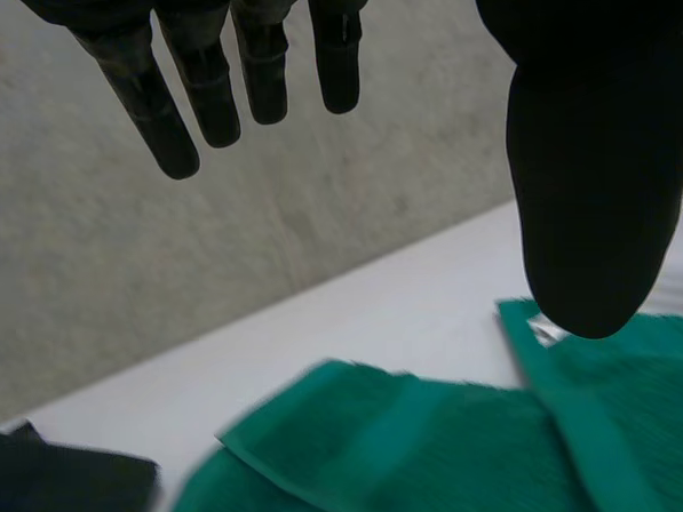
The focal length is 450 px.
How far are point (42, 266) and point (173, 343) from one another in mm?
187

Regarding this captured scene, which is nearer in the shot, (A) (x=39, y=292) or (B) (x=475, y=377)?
(B) (x=475, y=377)

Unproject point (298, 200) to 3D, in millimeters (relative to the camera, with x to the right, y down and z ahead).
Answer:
(-65, -83, 675)

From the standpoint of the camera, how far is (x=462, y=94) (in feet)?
2.538

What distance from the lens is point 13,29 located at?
0.512 m

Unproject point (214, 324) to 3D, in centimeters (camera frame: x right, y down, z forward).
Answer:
(-18.2, 9.7, 64.5)

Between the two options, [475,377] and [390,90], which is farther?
[390,90]

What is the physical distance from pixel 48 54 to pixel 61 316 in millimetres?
317

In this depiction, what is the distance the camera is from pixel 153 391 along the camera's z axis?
49.8 cm

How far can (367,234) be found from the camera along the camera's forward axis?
0.729 m

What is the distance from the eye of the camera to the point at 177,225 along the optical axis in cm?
61.1

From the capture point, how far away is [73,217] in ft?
1.835

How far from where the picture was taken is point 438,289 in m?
0.526

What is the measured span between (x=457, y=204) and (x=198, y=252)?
44.6cm

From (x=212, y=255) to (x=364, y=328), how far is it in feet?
0.877

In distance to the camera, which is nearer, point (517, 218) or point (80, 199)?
point (80, 199)

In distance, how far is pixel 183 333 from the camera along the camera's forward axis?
0.629m
